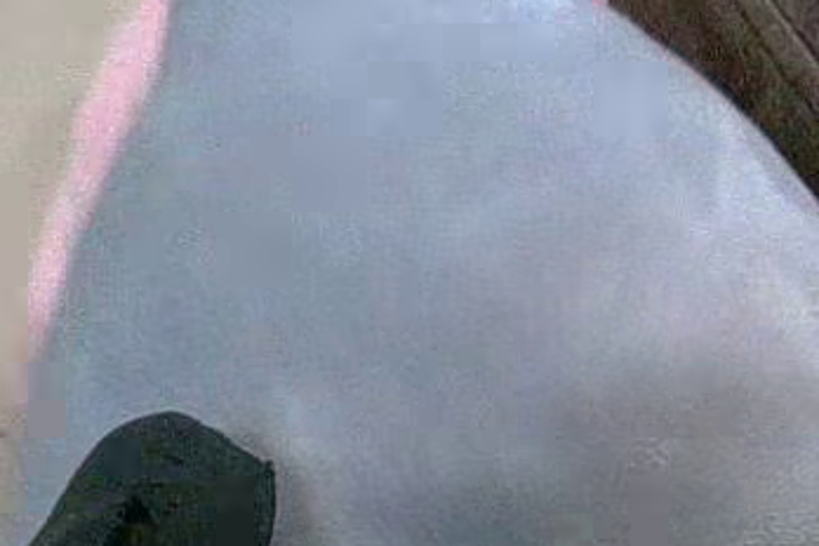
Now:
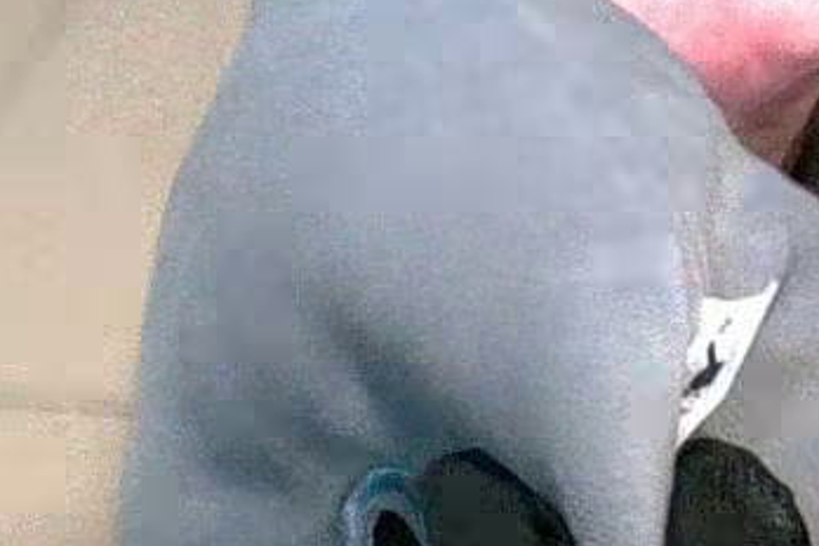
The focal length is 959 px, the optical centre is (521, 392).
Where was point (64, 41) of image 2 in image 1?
out of view
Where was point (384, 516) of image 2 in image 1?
on the gripper
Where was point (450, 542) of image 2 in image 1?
on the gripper
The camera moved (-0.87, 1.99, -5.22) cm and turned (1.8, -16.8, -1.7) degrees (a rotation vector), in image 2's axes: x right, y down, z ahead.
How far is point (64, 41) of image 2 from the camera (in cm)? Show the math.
Match in image 1: out of view, so can't triangulate
Depth by eye ≈ 82.5 cm
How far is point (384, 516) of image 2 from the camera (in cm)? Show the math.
Match in image 1: it moves with the camera, so can't triangulate
Depth by eye ≈ 11.0 cm
